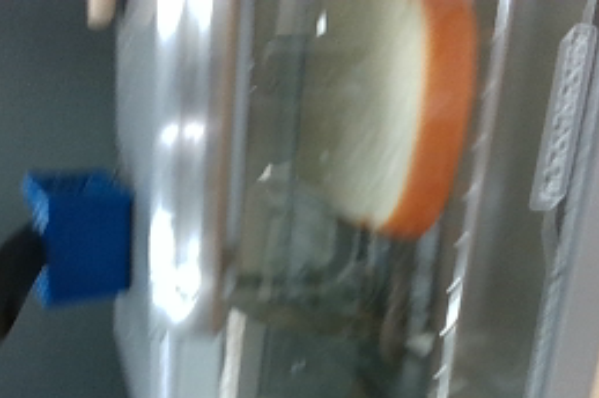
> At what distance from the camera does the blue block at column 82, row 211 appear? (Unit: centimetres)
31.8
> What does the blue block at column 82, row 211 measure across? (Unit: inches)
1.5
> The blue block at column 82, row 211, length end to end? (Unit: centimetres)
6.3
